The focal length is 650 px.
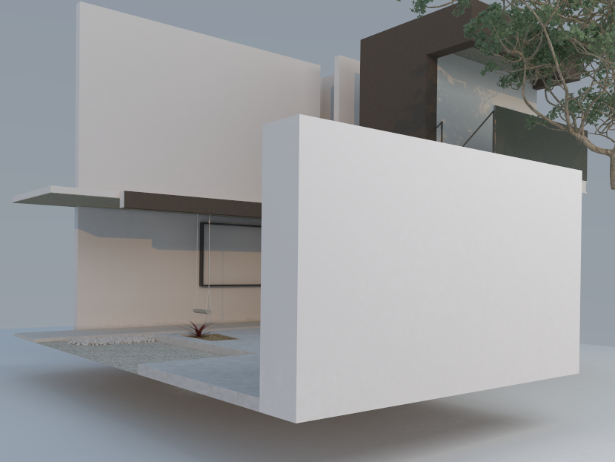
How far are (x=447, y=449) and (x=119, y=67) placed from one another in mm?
9097

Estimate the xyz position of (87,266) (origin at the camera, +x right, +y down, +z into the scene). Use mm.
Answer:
(-3929, 636, 11644)

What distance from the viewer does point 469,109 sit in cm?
1300

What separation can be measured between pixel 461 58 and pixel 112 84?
660 centimetres

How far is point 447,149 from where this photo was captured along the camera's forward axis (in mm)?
6162

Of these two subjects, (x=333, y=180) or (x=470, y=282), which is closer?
(x=333, y=180)

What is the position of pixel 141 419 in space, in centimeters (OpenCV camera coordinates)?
(-199, 225, 768)

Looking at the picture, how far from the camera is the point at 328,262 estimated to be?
518cm

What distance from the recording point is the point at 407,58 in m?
12.6

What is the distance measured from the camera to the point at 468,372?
20.6 ft

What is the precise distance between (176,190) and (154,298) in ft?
7.06

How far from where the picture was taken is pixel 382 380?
5.52 metres

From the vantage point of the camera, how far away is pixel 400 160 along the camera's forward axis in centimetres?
575

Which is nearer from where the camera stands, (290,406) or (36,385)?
(290,406)

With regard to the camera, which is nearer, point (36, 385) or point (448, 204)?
point (448, 204)

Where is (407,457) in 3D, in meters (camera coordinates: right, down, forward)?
(0.97, 2.20, 6.25)

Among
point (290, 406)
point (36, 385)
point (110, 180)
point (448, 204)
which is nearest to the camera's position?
point (290, 406)

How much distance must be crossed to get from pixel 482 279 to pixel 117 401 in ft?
17.0

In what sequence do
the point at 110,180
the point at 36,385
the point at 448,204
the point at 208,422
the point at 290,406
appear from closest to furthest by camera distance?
the point at 290,406, the point at 448,204, the point at 208,422, the point at 36,385, the point at 110,180

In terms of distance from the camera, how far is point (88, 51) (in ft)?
38.9

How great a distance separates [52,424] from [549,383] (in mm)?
7571

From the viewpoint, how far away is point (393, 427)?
24.4 feet

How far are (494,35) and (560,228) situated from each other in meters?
3.49
